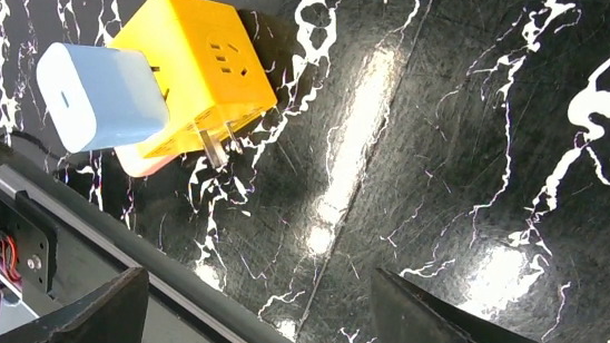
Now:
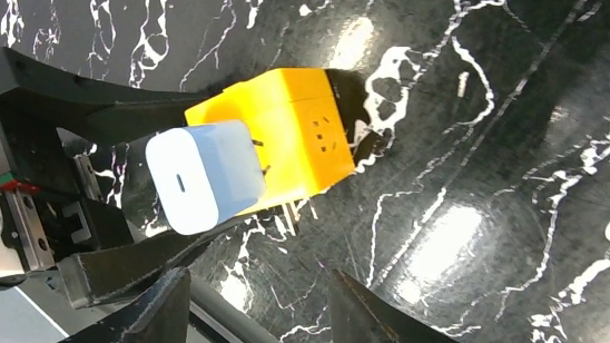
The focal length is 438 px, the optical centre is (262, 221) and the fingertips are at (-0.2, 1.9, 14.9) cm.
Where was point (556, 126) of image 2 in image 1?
[487, 7]
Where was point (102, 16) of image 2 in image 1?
[68, 16]
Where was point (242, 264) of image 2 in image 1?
[211, 237]
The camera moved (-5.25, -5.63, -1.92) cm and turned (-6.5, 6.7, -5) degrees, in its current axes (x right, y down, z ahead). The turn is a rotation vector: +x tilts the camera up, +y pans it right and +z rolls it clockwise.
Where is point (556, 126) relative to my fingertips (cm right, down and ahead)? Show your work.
Same point in image 1: (487, 7)
Lens distortion: small
With the camera's turn undone = (487, 7) rotated by (6.5, -6.7, 5) degrees = (457, -25)
Parallax in y = -25 - 126 = -151 px
Pixels from centre = -25 - 221 = -246 px
Depth = (focal length · move down - pixels from centre · move ahead) / parallax = (438 · (-5.63) - (-246) · (-1.92)) / (-151) = (-2465.94 - 472.32) / (-151) = -2938.26 / (-151) = 19.5 cm
Right of the camera ≈ 13.3 cm
Down from the camera ≈ -4.3 cm
From the fingertips = (right, down, depth) - fingertips = (13.3, -4.3, 19.5) - (-0.2, 1.9, 14.9) = (13.5, -6.2, 4.6) cm
If I closed now, would that point be between the fingertips? no
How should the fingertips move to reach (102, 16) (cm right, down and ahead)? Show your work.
Same point in image 1: (68, 16)
Lens distortion: small
With the camera's turn undone = (68, 16) rotated by (6.5, -6.7, 5) degrees = (11, -85)
Parallax in y = -85 - 16 = -101 px
Pixels from centre = -85 - 221 = -306 px
Depth = (focal length · move down - pixels from centre · move ahead) / parallax = (438 · (-5.63) - (-306) · (-1.92)) / (-101) = (-2465.94 - 587.52) / (-101) = -3053.46 / (-101) = 30.2 cm
Right of the camera ≈ -11.2 cm
Down from the camera ≈ -14.4 cm
From the fingertips = (right, down, depth) - fingertips = (-11.2, -14.4, 30.2) - (-0.2, 1.9, 14.9) = (-11.0, -16.3, 15.3) cm
If I closed now, would that point be between the fingertips? no
